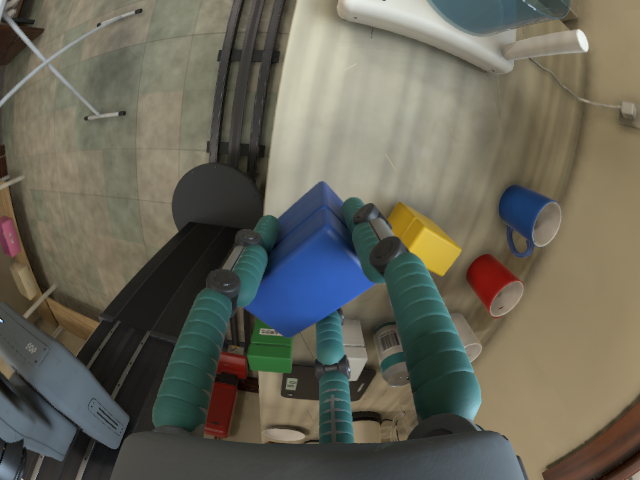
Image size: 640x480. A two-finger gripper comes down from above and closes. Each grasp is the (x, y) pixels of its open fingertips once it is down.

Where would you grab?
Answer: [[480, 306], [515, 270]]

